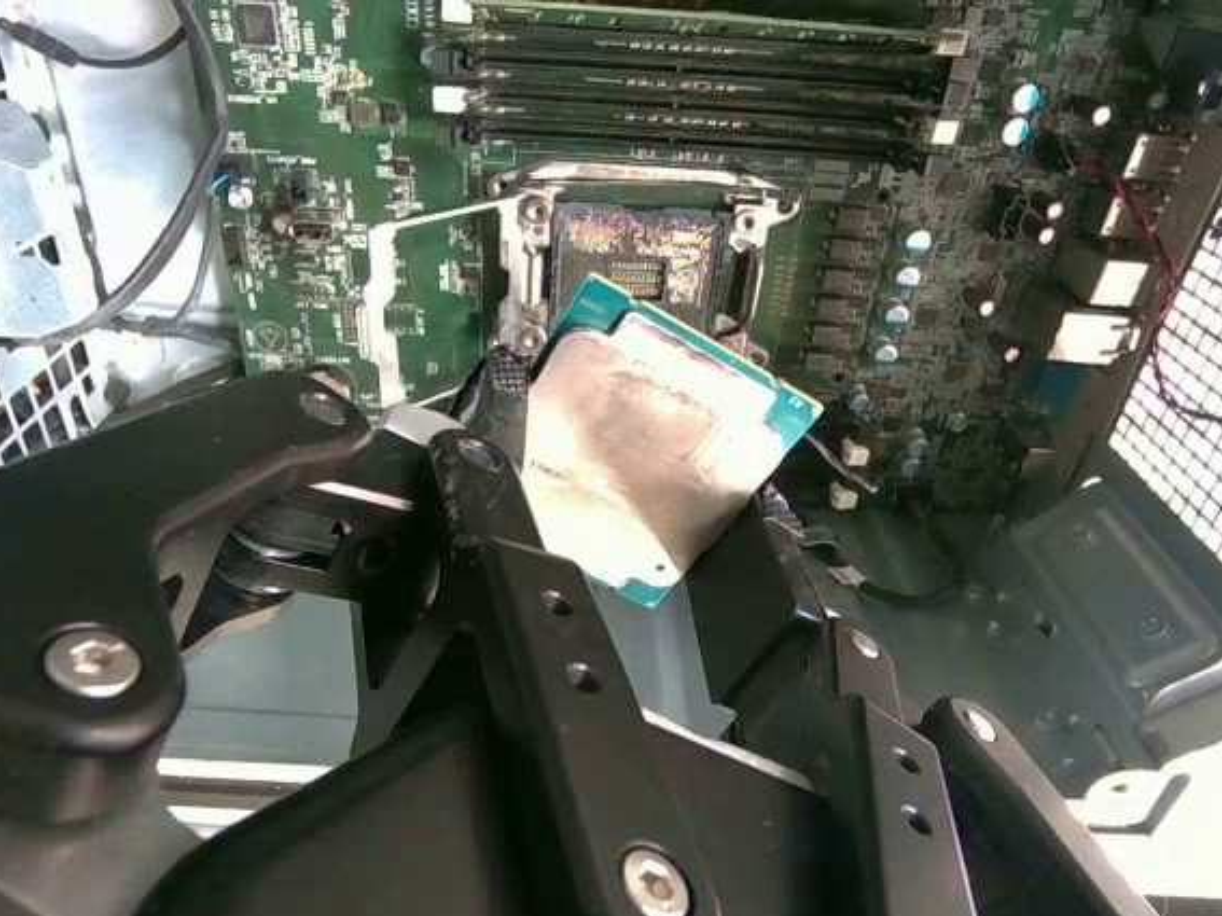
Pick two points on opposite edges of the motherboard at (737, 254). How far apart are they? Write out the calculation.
Physical size: about 29.7 cm
Edge pixels: (227, 254), (1139, 254)
Size in pixels = 1139 - 227 = 912 px
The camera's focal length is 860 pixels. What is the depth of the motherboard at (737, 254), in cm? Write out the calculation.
Depth = focal length * physical size / size in pixels = 860 * 29.7 / 912 = 28.0 cm
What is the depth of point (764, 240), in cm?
28.4
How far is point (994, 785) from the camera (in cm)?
10.1
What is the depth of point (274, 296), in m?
0.305
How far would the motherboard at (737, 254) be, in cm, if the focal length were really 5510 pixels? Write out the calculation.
Depth = focal length * physical size / size in pixels = 5510 * 29.7 / 912 = 179.4 cm
